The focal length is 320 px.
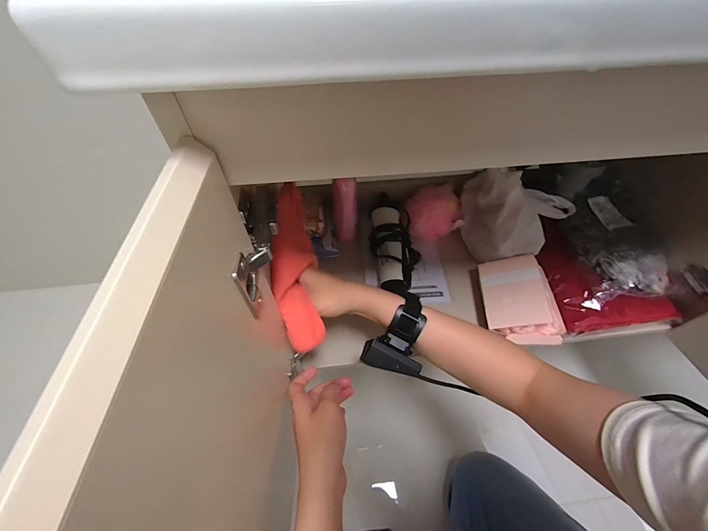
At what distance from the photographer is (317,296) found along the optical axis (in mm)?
370

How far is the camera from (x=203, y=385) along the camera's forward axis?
1.060 feet

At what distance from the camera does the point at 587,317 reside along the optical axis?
508 mm

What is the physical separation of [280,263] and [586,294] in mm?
491

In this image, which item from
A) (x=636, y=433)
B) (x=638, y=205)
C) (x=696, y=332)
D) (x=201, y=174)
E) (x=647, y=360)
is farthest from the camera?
(x=647, y=360)

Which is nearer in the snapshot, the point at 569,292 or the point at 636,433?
the point at 636,433

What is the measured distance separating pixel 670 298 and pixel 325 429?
596mm

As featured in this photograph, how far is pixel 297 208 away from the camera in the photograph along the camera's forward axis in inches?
16.17

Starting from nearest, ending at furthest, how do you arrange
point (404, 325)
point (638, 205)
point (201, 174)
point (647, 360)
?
point (201, 174)
point (404, 325)
point (638, 205)
point (647, 360)

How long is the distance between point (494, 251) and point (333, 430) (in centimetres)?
40.4

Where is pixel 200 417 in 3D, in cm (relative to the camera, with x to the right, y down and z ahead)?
(-14.9, 14.7, 31.2)

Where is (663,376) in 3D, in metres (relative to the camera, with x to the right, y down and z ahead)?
(0.885, 0.319, 0.926)

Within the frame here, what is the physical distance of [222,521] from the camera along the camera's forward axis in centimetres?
28.7

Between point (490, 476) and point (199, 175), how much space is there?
26.31 inches

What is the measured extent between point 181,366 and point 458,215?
515 mm

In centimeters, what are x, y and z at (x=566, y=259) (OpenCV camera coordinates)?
(38.1, -1.1, 58.0)

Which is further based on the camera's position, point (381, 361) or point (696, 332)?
point (696, 332)

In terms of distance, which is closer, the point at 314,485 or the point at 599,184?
the point at 314,485

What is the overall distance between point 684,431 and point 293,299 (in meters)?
0.327

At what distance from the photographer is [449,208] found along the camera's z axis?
0.614 metres

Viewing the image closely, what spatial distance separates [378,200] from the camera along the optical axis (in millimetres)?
635

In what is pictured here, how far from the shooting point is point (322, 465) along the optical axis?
274mm

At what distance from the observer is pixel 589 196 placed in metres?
0.598
